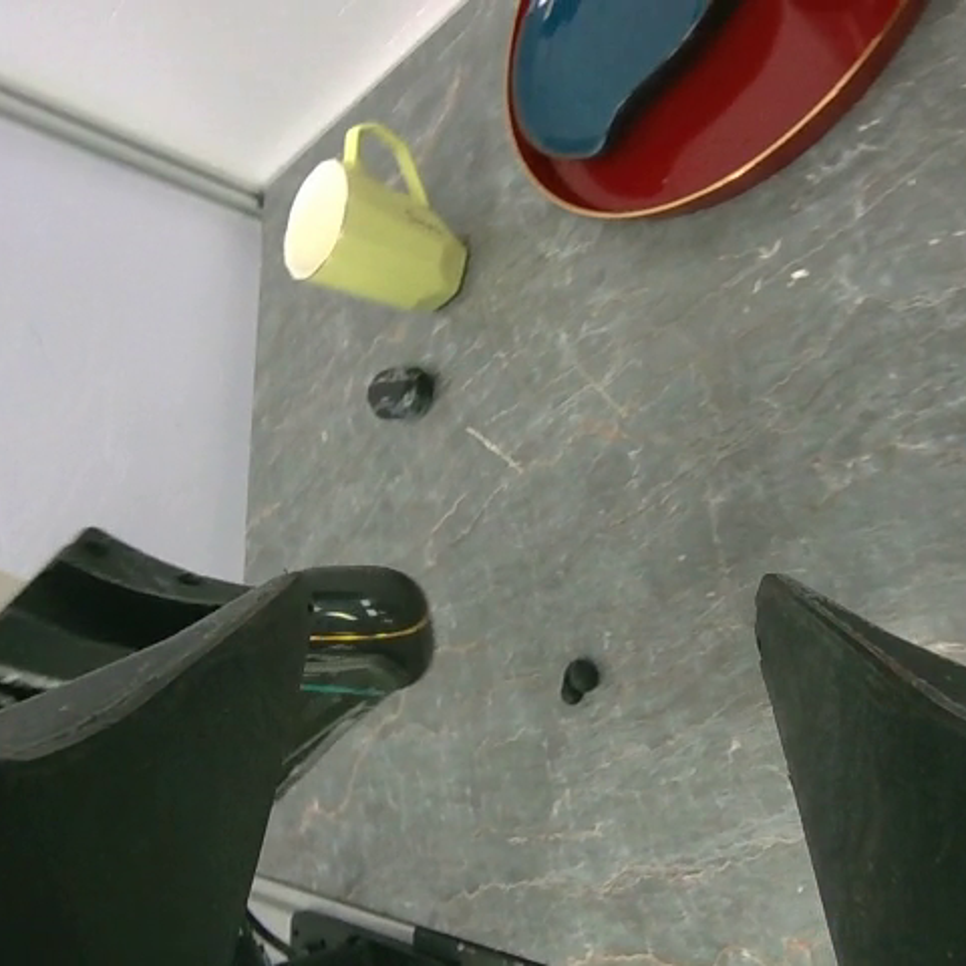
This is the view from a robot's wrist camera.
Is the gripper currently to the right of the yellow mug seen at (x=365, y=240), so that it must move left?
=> Yes
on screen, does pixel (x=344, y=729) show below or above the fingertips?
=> Below
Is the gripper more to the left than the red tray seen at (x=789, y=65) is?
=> Yes
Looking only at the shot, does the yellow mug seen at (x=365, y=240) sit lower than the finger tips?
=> No
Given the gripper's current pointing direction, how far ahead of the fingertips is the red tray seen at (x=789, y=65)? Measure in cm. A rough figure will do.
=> Around 35 cm
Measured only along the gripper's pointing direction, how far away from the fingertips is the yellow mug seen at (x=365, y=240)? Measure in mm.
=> Around 375 mm
